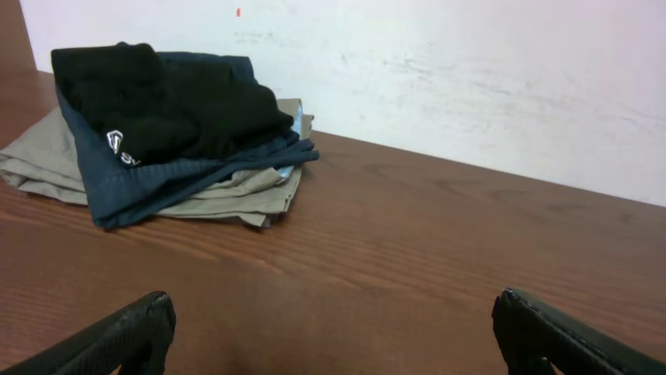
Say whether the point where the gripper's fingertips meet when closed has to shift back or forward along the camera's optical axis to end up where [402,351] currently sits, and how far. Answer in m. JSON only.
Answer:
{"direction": "forward", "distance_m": 0.178}

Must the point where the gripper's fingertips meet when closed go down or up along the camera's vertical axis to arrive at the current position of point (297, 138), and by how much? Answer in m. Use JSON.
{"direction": "up", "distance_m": 0.099}

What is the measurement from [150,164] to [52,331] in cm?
15.3

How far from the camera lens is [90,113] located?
12.40 inches

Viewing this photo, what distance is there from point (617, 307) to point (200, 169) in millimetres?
476

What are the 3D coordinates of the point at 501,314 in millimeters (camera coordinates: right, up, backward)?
(46, -35, -93)

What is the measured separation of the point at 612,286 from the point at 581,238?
3.79 inches

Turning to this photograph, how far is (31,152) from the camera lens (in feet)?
1.074

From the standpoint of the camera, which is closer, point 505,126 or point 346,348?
point 346,348

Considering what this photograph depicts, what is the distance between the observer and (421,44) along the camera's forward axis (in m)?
0.520

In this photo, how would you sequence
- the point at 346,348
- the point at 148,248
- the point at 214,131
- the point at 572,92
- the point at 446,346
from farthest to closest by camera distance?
the point at 572,92, the point at 214,131, the point at 148,248, the point at 446,346, the point at 346,348

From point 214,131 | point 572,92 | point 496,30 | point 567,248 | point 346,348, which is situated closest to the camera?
point 346,348

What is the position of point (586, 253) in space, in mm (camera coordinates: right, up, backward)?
(339, -88, -452)

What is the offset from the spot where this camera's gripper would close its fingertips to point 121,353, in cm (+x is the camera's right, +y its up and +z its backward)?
(-4.6, -0.2, 2.3)

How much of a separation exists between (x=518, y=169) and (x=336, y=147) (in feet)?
1.111

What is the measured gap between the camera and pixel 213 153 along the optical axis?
0.351 m

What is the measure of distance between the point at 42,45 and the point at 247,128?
0.477 metres

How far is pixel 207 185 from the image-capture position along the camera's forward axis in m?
0.350

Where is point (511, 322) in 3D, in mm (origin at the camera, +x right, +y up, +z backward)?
(46, -35, -88)

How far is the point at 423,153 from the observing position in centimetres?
61.4

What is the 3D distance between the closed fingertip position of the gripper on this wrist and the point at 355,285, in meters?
0.236

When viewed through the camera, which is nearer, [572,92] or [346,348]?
[346,348]

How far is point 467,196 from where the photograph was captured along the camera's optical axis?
519mm

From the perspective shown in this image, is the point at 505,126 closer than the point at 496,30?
No

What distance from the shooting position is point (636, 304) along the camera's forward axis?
0.384m

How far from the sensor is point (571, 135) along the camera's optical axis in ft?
1.892

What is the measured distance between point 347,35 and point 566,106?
37.8 cm
